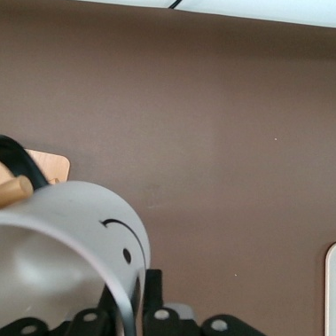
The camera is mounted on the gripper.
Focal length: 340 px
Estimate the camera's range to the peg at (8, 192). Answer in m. Estimated at 0.144 metres.
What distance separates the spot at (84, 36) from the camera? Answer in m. I'd estimate 0.483 metres.
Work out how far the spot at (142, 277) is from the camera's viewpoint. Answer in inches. I'd say 6.1 inches.
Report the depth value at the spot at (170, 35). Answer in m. Close to 0.515 metres.
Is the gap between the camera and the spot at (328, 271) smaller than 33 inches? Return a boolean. true
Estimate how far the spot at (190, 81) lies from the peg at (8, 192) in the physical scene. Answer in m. It's about 0.414 metres.
